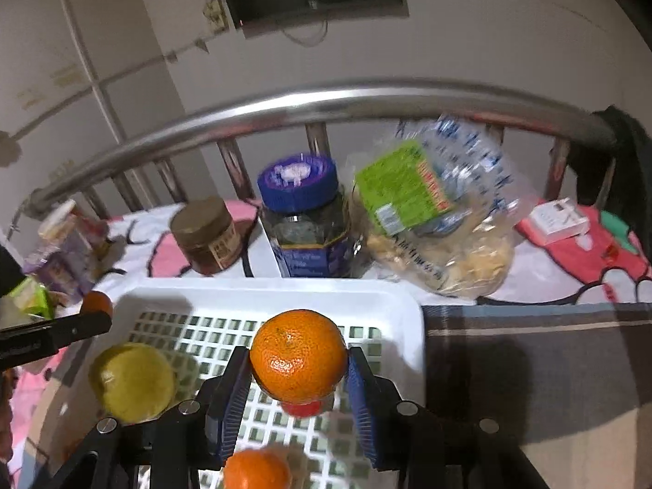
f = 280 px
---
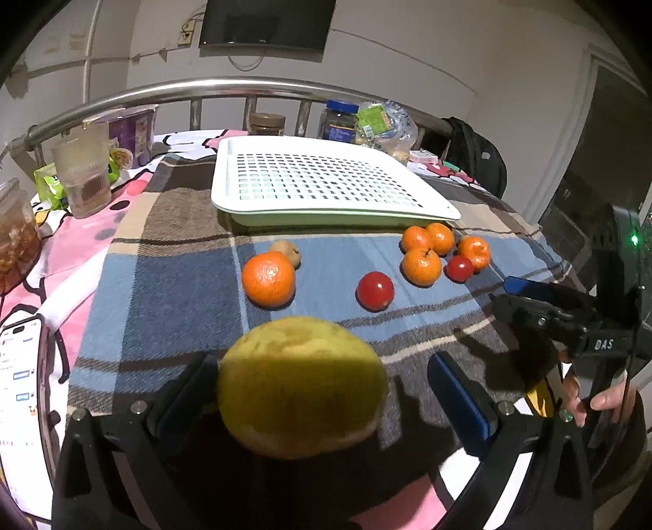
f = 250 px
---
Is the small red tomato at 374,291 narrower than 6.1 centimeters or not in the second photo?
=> Yes
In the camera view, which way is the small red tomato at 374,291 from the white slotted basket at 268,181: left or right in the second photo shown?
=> Right
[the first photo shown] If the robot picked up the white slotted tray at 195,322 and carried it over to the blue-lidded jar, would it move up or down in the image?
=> Up
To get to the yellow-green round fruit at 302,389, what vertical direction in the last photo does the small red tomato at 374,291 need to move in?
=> Down
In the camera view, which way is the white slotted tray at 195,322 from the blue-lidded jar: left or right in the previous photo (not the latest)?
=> Left
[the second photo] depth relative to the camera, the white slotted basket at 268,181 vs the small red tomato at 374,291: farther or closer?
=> Farther
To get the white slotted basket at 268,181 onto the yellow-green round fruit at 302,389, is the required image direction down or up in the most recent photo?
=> Down
